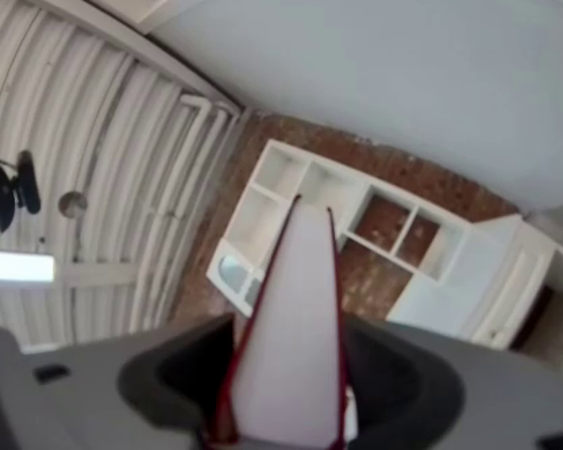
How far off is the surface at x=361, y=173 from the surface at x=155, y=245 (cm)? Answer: ~166.7 centimetres
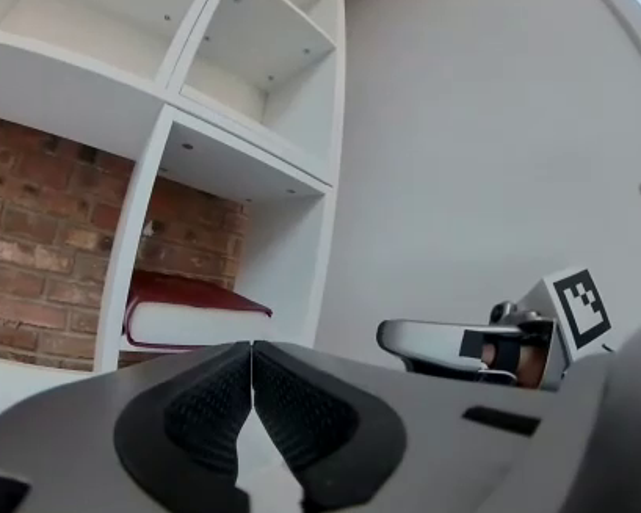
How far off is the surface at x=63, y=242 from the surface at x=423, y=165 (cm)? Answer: ~87.3 centimetres
